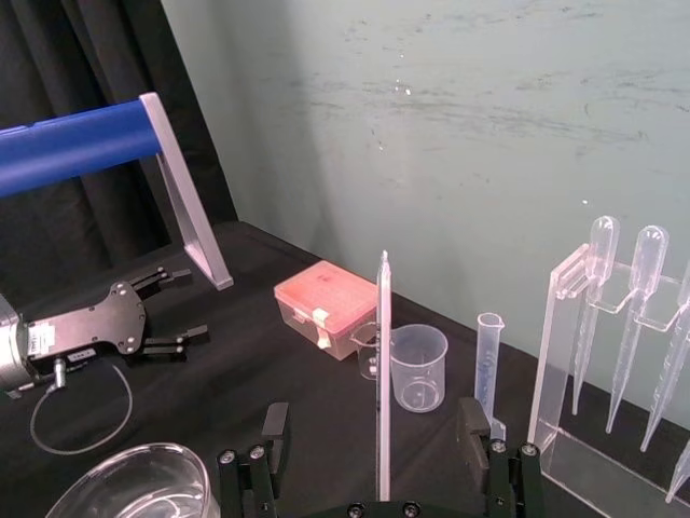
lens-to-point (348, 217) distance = 106 centimetres
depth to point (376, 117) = 83 centimetres
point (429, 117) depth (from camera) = 73 centimetres
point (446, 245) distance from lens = 84 centimetres
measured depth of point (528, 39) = 56 centimetres
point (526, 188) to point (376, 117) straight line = 33 centimetres
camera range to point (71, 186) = 102 centimetres
